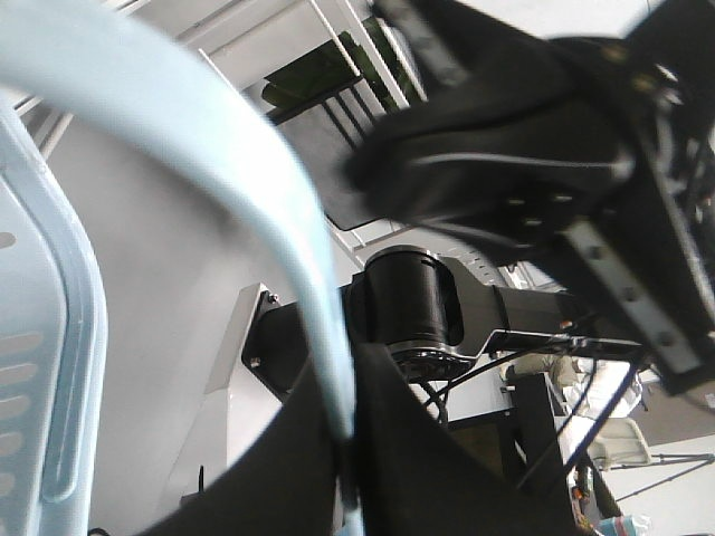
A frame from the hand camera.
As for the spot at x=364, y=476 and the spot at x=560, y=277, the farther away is the spot at x=560, y=277.
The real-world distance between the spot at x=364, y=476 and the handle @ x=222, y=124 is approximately 0.06 m.
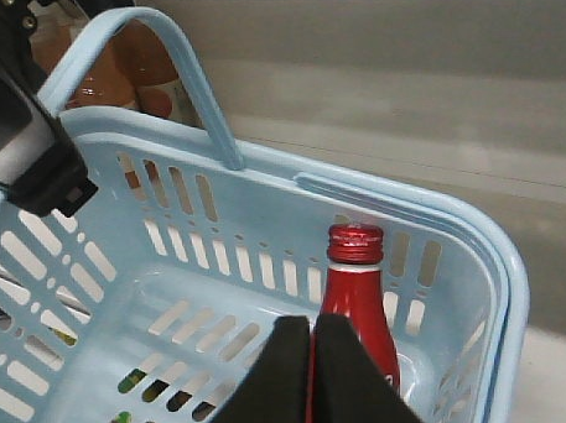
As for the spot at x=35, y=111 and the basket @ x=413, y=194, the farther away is the basket @ x=413, y=194.
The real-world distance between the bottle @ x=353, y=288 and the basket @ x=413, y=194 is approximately 0.05 m.
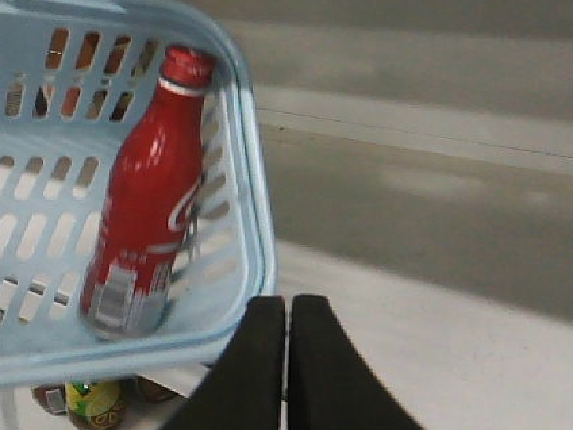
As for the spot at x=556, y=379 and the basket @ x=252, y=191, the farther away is the spot at x=556, y=379.
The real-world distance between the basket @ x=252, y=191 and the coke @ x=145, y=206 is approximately 0.09 m.
